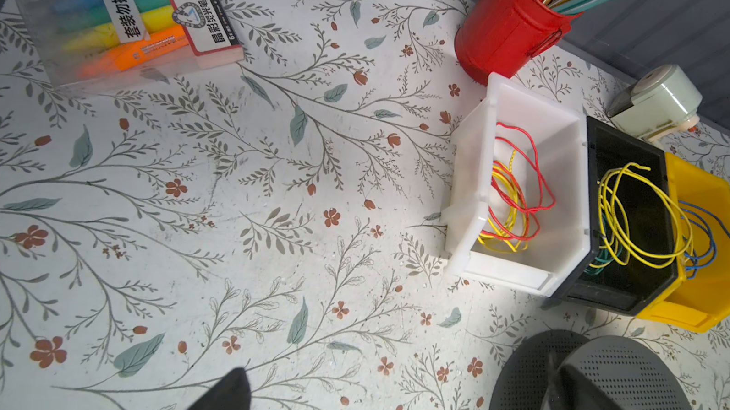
[INFO] the highlighter pack seen at (118,23) side relative to gripper (left/right): left
[INFO] Cam-frame end effector up/down to face the highlighter pack seen at (118,23): up
[INFO] end effector approach distance the highlighter pack seen at (118,23) (inches): 9.0
